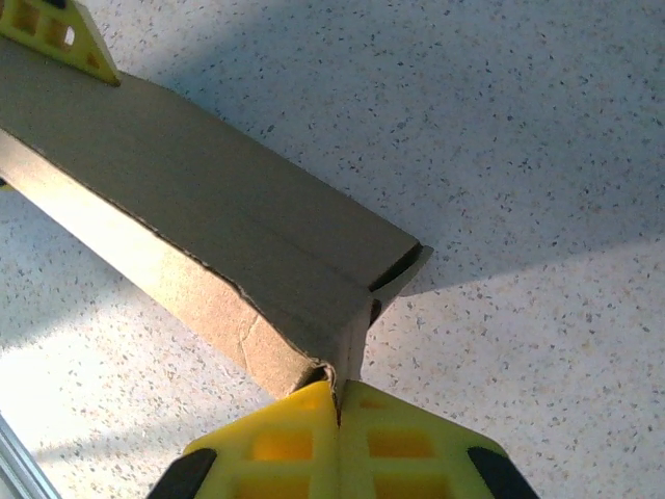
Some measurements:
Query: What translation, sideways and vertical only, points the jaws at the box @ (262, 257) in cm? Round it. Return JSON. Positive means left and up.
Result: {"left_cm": 2, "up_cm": 2}
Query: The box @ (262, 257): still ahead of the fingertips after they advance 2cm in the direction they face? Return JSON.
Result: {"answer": true}
